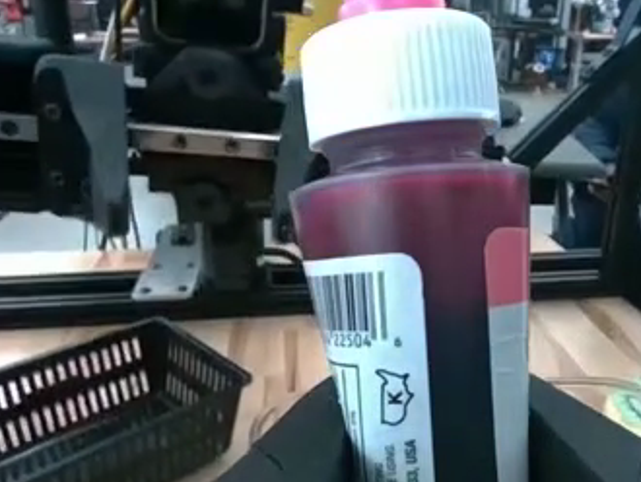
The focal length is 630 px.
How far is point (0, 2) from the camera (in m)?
4.482
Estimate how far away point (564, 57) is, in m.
4.257
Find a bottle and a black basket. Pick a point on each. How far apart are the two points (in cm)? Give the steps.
Bottle: at (414, 218), depth: about 7.3 cm
Black basket: at (59, 438), depth: about 38.2 cm
Offset across the image: about 22.5 cm
Depth offset = 38.2 - 7.3 = 30.9 cm
Straight-line distance = sqrt(offset across the image^2 + depth offset^2) = sqrt(22.5^2 + 30.9^2) = 38.2 cm
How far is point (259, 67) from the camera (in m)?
0.256
